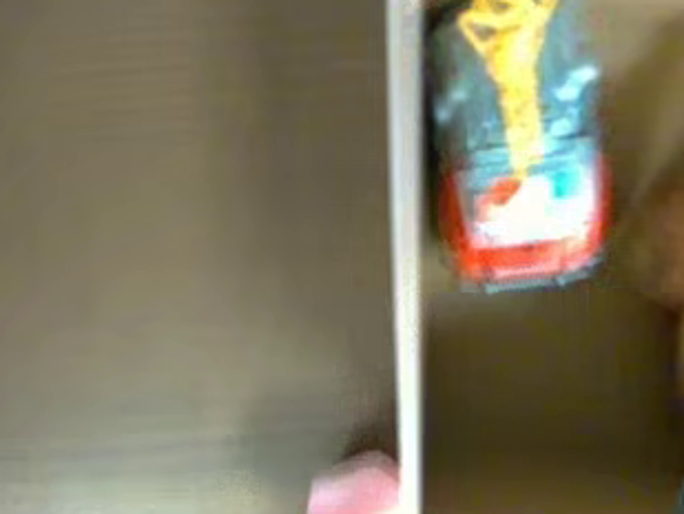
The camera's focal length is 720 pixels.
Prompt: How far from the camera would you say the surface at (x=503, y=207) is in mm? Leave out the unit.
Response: 241

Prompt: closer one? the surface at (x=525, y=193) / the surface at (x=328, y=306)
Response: surface at (x=525, y=193)

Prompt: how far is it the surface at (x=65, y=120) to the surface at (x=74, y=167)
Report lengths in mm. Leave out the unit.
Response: 22

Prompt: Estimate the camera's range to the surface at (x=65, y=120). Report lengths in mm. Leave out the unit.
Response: 342

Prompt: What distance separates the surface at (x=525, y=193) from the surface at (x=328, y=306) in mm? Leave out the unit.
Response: 119

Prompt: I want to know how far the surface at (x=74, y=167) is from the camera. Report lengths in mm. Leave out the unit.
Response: 343

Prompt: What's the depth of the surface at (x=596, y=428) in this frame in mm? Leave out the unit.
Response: 310

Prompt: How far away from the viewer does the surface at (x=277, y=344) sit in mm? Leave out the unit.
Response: 332

